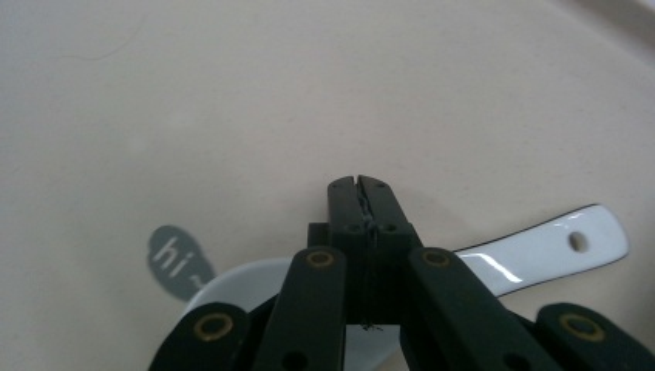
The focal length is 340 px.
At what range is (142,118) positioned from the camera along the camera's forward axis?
0.136 metres

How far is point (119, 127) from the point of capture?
0.135 m

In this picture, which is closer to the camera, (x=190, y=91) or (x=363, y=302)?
(x=363, y=302)

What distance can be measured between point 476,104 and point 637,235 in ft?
0.216

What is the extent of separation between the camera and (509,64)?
0.418 ft

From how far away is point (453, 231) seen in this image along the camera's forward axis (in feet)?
0.368

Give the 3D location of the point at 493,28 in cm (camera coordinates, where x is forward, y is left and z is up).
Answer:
(13.2, -6.6, 6.2)

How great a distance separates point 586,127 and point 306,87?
0.103 metres

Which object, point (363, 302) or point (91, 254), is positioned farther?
point (91, 254)

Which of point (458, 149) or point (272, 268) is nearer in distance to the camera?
point (272, 268)

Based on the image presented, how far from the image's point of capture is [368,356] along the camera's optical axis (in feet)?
0.282

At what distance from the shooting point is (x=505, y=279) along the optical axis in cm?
8.8

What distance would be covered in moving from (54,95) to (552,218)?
0.200 m

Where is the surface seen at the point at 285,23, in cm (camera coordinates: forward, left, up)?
(14.2, 1.8, 6.9)

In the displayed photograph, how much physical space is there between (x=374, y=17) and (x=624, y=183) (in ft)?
0.357

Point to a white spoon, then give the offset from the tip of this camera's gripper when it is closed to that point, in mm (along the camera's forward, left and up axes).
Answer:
(558, 249), offset (-6, -65, -14)

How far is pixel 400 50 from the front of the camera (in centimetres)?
13.4

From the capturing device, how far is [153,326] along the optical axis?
0.112 meters
